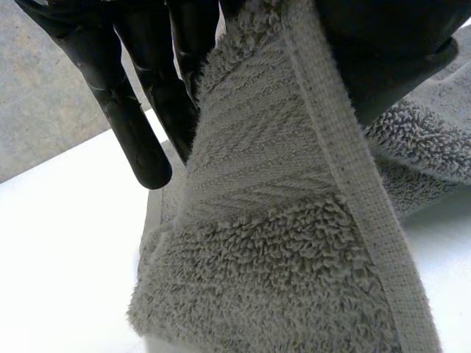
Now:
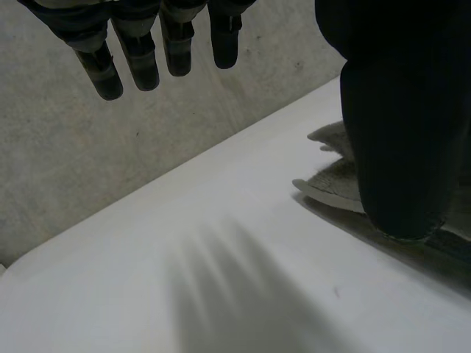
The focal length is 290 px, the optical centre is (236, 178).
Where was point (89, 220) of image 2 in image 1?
[40, 167]
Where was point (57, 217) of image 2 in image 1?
[3, 162]
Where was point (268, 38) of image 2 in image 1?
out of view
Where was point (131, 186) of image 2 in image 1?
[86, 133]
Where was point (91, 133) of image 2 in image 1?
[39, 71]
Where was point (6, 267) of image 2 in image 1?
out of view
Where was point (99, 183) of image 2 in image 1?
[50, 128]
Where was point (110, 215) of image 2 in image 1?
[63, 161]
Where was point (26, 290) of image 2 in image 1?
out of view
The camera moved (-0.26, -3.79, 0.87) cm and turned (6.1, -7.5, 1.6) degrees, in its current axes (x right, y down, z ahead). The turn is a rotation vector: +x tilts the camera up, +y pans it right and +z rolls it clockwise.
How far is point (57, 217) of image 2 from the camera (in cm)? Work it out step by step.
Match in image 1: (3, 162)
Lens distortion: small
Corrected for the turn = (3, 162) rotated by (-6.1, 7.5, -1.6) degrees = (60, 198)
Shift in y = 198 - 217 = -19 px
Pixels from centre = 198 - 178 = 20 px
Depth = (focal length * move down - pixels from centre * move ahead) / shift = (290 * (-3.79) - 20 * 0.87) / (-19) = (-1099.1 - 17.4) / (-19) = -1116.5 / (-19) = 58.8 cm
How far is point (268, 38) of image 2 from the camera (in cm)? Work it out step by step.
Match in image 1: out of view, so can't triangulate
Depth by eye ~ 66.5 cm
